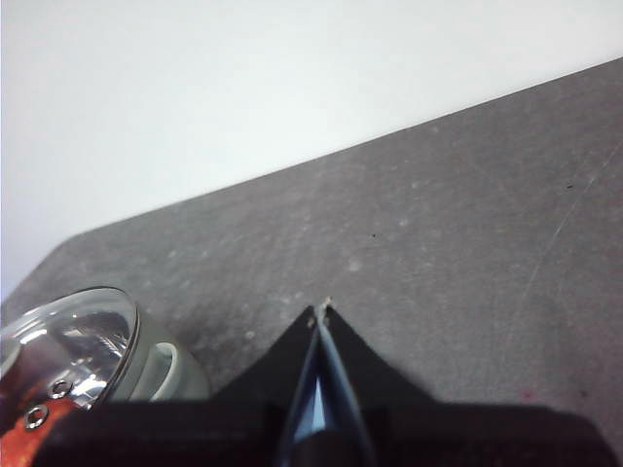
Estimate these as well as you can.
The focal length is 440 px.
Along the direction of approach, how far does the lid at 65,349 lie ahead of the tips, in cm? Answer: Roughly 25.5 centimetres ahead of the tips.
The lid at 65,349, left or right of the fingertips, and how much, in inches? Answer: 10.0 inches left to line up with the lid at 65,349.
